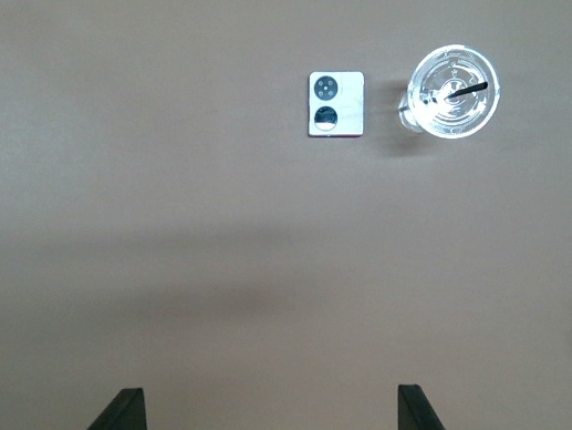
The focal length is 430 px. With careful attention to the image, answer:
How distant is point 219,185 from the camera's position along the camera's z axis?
0.626 m

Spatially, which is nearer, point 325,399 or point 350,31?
point 350,31

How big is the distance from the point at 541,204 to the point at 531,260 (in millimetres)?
84

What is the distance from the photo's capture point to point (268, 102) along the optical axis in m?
0.610

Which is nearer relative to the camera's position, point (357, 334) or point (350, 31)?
point (350, 31)

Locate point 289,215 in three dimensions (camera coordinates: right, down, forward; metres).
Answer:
(0.005, 0.001, 0.625)

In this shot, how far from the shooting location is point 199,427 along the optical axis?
0.666m

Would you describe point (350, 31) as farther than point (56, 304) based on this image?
No

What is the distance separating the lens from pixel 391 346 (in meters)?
0.637

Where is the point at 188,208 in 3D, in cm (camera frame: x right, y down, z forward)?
(-14.2, -0.8, 63.1)

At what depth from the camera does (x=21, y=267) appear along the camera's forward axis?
0.653 m

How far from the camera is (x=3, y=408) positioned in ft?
2.231

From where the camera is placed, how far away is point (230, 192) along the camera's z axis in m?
0.626

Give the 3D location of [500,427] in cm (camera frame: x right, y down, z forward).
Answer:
(33.8, 33.3, 64.1)

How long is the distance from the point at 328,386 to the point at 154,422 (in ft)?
0.931

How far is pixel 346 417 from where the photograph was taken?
2.140 ft

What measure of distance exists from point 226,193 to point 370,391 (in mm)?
374

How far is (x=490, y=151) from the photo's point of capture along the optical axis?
0.600m

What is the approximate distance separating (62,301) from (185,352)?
0.202 m

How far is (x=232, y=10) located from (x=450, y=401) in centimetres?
65.9

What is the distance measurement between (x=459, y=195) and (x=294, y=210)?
9.38 inches
